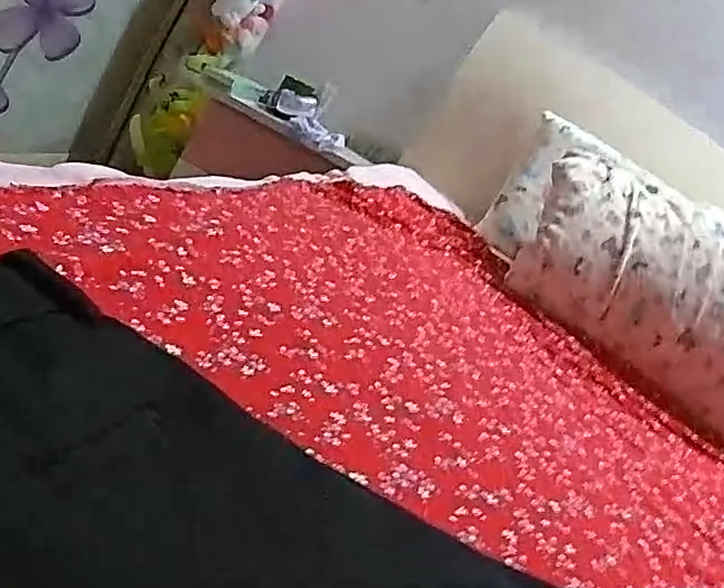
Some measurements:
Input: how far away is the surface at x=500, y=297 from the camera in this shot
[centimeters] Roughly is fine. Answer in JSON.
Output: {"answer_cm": 109}
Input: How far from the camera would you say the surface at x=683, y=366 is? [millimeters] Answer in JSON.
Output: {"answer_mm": 1051}
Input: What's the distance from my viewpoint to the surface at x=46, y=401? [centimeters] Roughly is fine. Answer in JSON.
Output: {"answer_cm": 20}
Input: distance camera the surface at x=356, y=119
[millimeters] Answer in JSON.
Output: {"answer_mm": 1900}
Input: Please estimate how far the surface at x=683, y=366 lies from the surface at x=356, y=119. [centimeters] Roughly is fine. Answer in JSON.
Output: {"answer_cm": 117}
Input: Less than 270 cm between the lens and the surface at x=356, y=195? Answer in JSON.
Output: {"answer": true}
